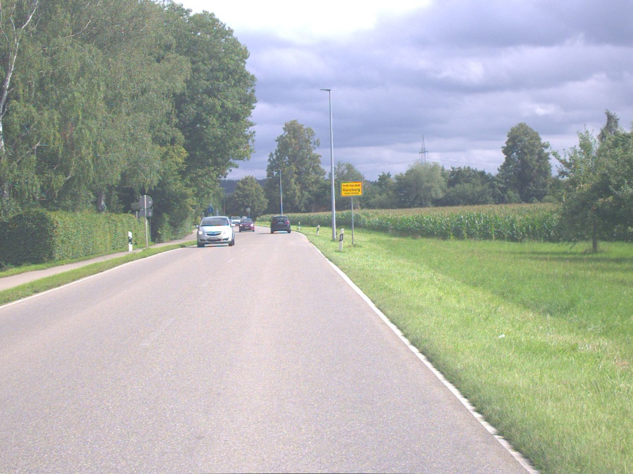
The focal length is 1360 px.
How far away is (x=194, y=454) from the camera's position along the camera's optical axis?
27.7 feet

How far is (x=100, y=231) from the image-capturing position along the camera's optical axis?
236ft

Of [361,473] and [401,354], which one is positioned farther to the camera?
[401,354]

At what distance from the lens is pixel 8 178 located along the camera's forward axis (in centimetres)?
7154

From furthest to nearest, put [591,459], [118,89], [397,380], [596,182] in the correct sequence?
[118,89] → [596,182] → [397,380] → [591,459]

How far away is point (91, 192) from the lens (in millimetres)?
77016

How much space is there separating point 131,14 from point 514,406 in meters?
72.0

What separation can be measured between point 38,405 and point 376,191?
48.4 m

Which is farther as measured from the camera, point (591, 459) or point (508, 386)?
point (508, 386)

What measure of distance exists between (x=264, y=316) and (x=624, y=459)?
1167 cm

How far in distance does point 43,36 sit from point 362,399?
204 ft

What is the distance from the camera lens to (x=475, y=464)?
27.1ft

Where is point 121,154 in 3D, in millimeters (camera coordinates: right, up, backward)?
(-10438, 4383, -72351)

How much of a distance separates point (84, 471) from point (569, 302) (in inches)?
578

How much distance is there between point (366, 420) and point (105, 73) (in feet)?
230

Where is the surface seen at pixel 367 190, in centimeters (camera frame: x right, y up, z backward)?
(222, 203, -5914)

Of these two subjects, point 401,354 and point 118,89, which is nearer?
point 401,354

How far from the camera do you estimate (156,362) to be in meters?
13.7

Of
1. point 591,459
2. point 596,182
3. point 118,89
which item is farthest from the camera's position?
point 118,89

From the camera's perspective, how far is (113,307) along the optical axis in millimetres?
21752

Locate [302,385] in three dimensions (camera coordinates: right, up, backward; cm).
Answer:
(-12, -130, -1191)

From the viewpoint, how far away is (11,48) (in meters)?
69.7

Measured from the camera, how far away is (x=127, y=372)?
42.0 feet
